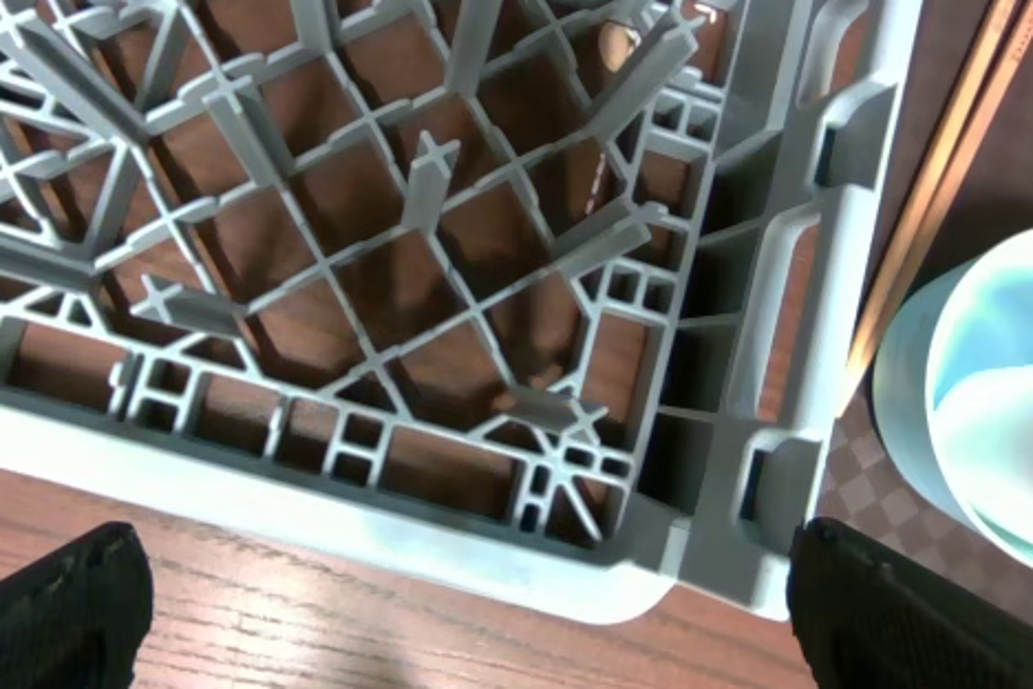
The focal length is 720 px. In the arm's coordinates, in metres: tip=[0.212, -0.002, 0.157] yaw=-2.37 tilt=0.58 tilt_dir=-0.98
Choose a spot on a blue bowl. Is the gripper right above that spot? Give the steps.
Blue bowl: at (1003, 305)
Going straight down, the gripper lands at: (405, 448)
Error right in the image ≈ 0.233 m
Error up in the image ≈ 0.057 m
Image right, in the arm's axes = (cos(yaw), sin(yaw)) = (cos(-2.37), sin(-2.37)) = (-0.717, -0.697)
Image up, in the arm's axes = (-sin(yaw), cos(yaw)) = (0.697, -0.717)
Move = error right * image right + error up * image up = 0.233 * (-0.717, -0.697) + 0.057 * (0.697, -0.717) = (-0.127, -0.203) m
Target = tip + move = (0.212, -0.002) + (-0.127, -0.203) = (0.085, -0.205) m
Distance to move = sqrt((-0.127)^2 + (-0.203)^2) = 0.239 m
Lined up (within 0.02 m)? 0.239 >= 0.02, so no
